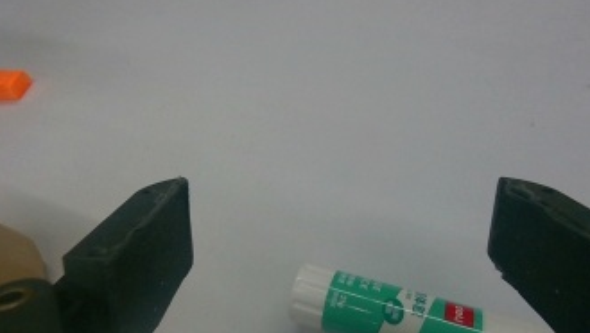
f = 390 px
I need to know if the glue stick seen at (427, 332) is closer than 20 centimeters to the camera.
yep

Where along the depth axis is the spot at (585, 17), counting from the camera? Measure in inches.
approx. 10.9 inches

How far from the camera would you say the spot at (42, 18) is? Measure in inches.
approx. 15.5 inches

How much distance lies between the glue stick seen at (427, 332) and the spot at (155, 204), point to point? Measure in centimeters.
approx. 10.6 centimeters

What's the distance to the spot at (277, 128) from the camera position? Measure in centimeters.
approx. 24.8 centimeters

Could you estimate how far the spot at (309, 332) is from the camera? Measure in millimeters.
approx. 165 millimeters

